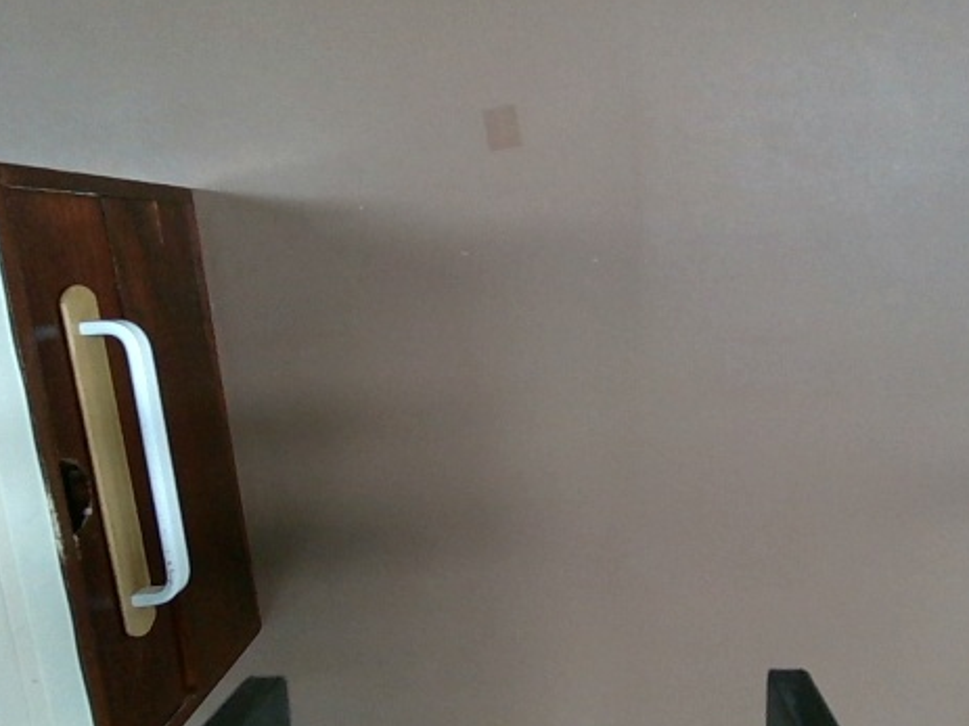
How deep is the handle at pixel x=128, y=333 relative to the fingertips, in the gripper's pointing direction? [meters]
0.299
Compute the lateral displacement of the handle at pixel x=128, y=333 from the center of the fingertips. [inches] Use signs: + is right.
-9.5
